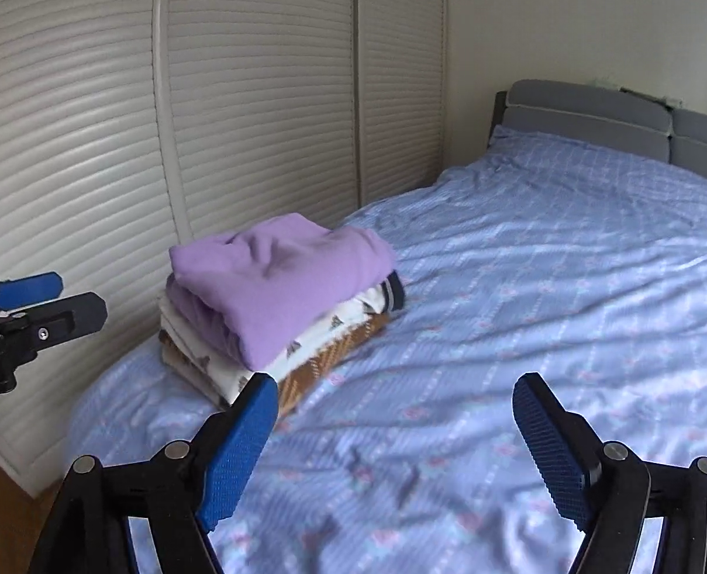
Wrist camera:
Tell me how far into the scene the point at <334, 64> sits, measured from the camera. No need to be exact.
128 centimetres
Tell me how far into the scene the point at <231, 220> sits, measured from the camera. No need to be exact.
118 centimetres
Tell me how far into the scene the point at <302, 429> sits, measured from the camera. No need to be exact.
35 centimetres
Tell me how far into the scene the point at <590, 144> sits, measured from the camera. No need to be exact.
131 centimetres
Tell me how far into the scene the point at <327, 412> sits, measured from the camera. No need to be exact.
37 centimetres
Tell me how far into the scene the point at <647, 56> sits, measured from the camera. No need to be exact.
114 centimetres
